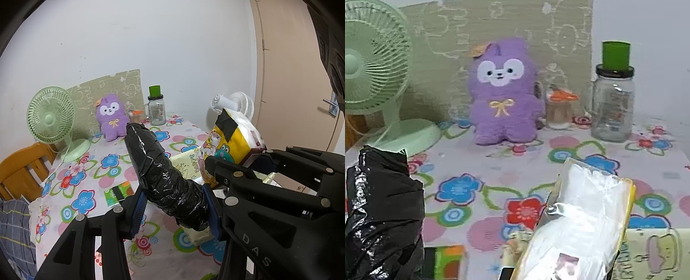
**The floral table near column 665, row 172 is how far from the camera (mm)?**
about 501 millimeters

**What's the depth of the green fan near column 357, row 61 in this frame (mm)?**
about 490 millimeters

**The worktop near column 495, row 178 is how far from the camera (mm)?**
about 522 millimeters

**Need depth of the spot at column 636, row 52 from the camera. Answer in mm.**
about 672 millimeters

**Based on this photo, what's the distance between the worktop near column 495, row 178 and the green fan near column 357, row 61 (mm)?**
about 307 millimeters

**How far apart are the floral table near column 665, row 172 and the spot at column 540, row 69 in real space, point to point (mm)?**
about 353 millimeters

